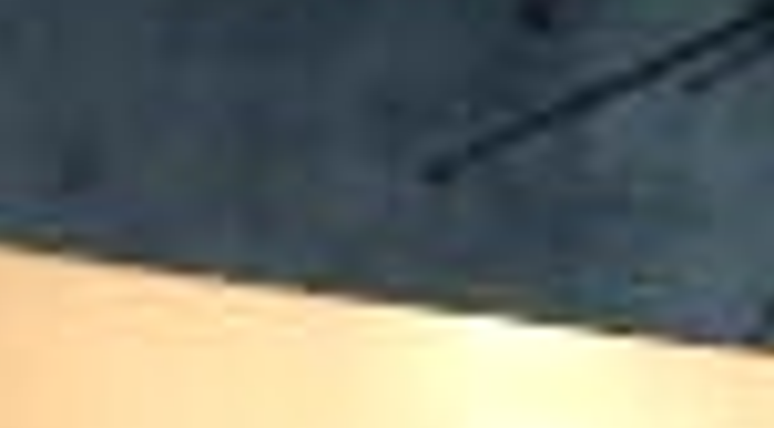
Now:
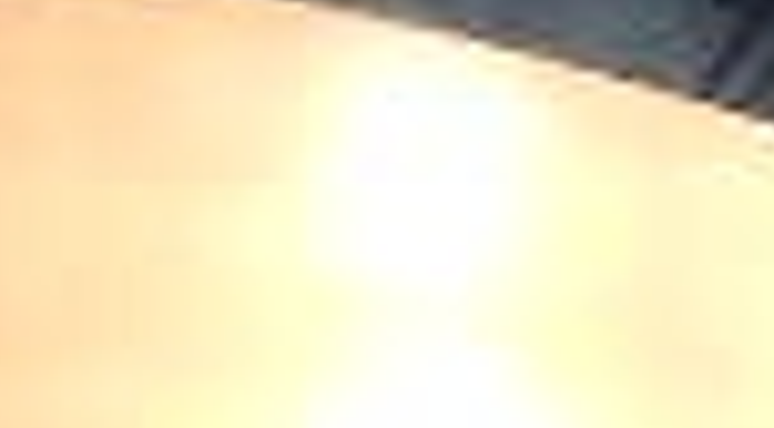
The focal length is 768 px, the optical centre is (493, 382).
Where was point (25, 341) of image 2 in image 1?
out of view
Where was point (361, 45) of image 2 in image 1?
[595, 373]
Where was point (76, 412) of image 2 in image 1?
out of view
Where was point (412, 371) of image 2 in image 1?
out of view
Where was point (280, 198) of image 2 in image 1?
out of view
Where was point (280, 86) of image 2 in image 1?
[540, 414]
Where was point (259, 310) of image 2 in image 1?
out of view
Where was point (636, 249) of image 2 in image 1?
out of view
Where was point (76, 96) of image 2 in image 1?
out of view
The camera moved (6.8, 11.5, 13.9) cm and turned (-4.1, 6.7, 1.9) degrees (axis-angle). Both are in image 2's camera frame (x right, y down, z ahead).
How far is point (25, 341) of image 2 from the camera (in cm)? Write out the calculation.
Match in image 1: out of view, so can't triangulate
Depth by eye: about 25.5 cm
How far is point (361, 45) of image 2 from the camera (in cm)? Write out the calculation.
Match in image 1: (595, 373)
Lens distortion: too large to triangulate
Depth by eye: about 33.6 cm
